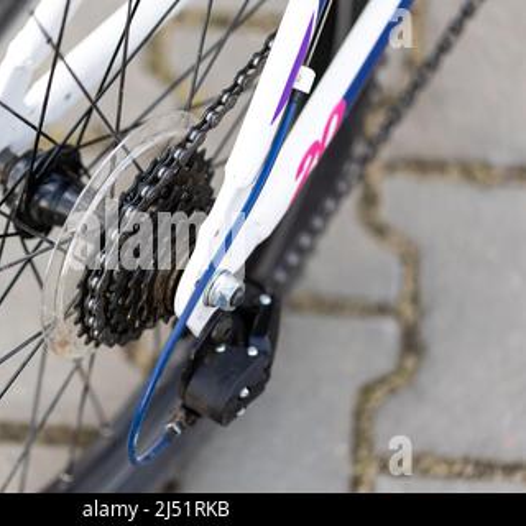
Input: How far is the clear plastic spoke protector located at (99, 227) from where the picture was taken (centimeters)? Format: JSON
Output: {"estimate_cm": 126.7}
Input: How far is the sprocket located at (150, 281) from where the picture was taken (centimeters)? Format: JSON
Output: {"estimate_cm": 130.4}
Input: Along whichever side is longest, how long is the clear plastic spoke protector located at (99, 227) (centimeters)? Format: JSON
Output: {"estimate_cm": 14.1}
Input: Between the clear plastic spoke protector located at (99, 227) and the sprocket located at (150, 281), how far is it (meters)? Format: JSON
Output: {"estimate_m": 0.056}
